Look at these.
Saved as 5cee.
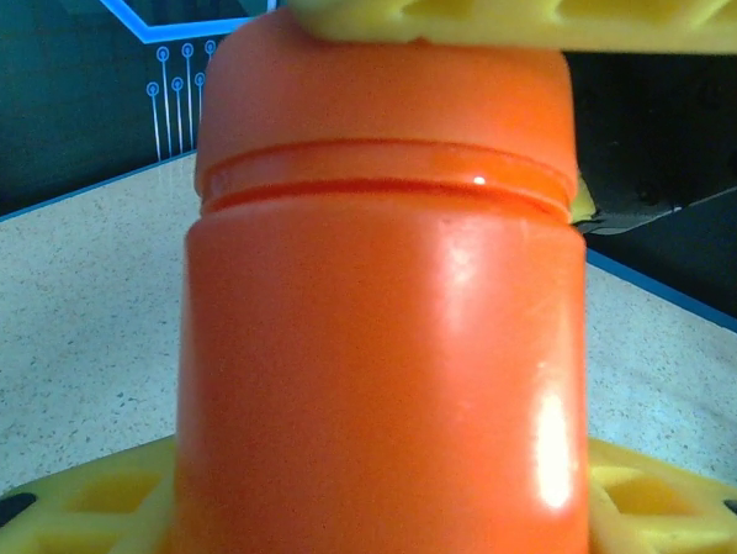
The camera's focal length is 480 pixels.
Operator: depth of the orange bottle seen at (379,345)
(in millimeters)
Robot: The camera is 46 millimeters from the orange bottle seen at (379,345).
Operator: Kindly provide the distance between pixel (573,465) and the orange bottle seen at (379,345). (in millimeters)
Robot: Somewhere around 27 millimeters.
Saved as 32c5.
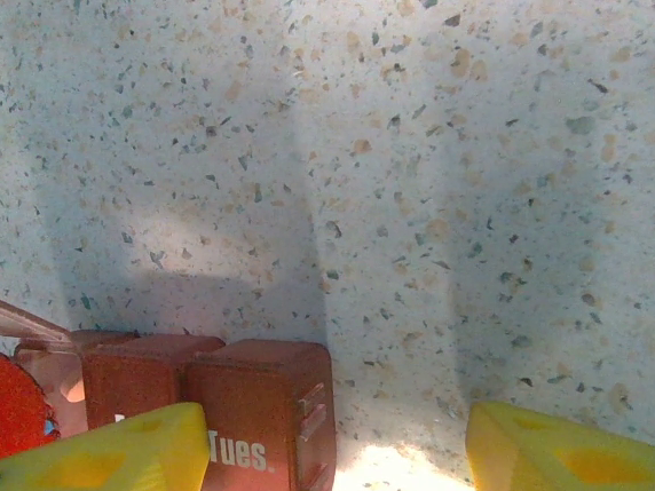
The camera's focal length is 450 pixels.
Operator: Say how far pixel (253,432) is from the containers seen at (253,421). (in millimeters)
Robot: I'd say 2 millimeters.
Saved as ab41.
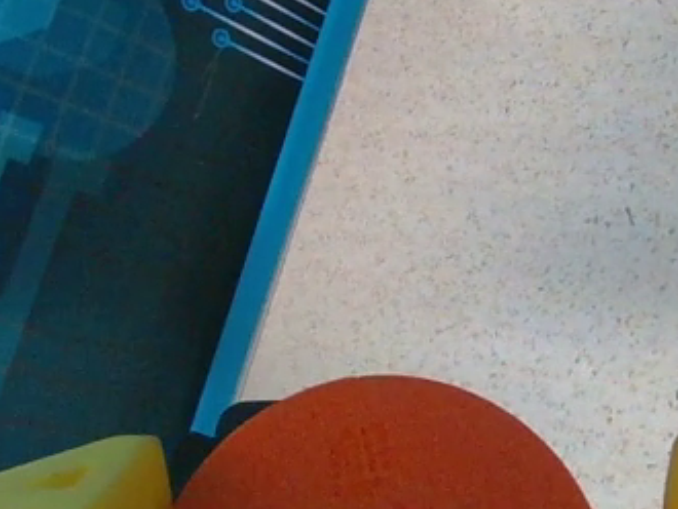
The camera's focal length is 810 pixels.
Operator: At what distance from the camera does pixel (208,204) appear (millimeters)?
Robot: Looks like 761 millimeters.
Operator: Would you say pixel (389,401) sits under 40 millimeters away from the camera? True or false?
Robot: False
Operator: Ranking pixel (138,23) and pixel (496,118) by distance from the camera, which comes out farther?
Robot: Pixel (138,23) is farther.
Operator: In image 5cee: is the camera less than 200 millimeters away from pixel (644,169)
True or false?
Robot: True
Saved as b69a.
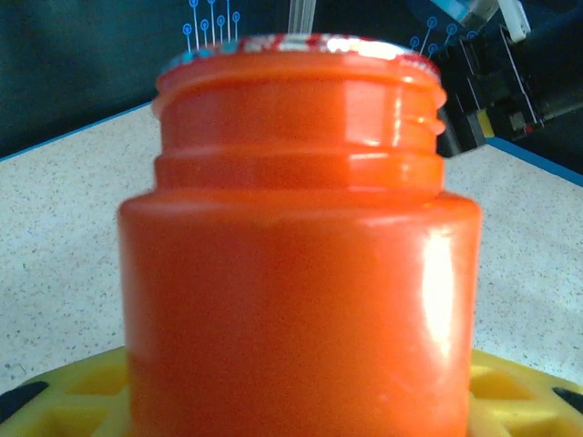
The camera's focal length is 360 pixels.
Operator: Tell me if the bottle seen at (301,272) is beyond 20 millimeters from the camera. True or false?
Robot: True
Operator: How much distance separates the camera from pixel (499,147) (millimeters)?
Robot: Roughly 604 millimeters.
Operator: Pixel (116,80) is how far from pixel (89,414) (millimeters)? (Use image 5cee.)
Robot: Looks like 385 millimeters.
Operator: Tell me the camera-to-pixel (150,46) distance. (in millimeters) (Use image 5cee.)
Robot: Around 548 millimeters.
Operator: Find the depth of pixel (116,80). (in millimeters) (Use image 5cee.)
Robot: Its depth is about 535 millimeters.
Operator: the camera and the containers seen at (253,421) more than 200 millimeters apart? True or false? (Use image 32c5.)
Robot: False
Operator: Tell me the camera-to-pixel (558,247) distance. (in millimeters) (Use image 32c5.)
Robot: Around 86 millimeters.
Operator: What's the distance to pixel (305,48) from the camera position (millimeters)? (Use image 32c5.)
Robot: It's 104 millimeters away.
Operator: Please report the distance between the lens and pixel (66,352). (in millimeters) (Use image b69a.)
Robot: I'd say 298 millimeters.
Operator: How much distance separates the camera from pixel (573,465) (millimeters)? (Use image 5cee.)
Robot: The depth is 53 millimeters.
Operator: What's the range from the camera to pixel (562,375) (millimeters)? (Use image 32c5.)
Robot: 87 millimeters from the camera.
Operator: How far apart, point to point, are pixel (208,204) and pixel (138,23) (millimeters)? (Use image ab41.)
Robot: Around 174 millimeters, point to point.
